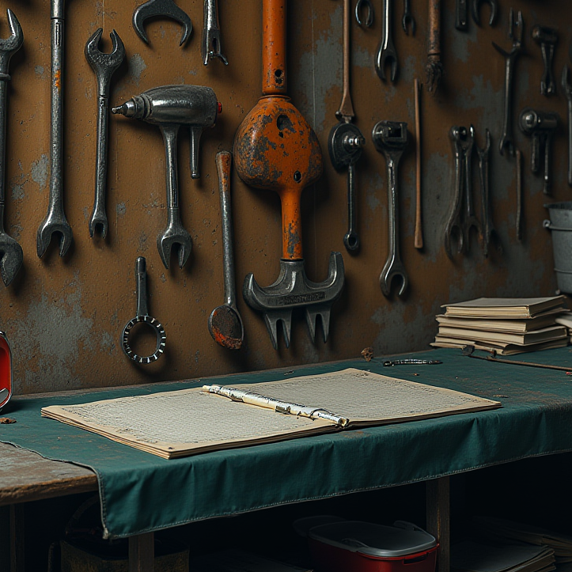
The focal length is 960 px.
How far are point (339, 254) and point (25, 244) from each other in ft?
3.32

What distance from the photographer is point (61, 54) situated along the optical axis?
8.46ft

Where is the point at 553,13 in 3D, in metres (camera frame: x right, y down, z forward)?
(1.03, -1.05, 3.66)

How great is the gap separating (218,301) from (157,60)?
733 mm

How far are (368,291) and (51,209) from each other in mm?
1128

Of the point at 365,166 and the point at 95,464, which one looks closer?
the point at 95,464

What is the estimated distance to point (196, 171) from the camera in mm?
2823

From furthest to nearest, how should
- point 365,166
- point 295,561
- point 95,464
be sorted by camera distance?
point 365,166, point 295,561, point 95,464

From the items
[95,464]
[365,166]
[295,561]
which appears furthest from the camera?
[365,166]

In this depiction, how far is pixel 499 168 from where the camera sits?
139 inches

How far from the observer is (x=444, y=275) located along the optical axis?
3400mm

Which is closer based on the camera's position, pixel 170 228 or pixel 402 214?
pixel 170 228

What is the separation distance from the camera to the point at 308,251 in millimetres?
3095

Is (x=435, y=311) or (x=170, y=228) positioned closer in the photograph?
(x=170, y=228)

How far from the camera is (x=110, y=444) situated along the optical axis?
2.02 m

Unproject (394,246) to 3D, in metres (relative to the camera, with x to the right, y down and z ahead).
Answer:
(0.37, -0.13, 3.25)

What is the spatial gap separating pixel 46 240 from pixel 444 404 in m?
1.14

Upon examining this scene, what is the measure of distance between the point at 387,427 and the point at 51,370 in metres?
1.00

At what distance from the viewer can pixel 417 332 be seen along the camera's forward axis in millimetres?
3353

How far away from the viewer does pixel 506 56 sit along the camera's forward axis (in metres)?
3.51

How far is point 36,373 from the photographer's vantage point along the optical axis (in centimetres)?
264

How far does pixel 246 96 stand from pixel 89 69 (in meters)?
0.50

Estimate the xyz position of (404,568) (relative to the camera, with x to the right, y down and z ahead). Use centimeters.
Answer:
(29, 68, 231)
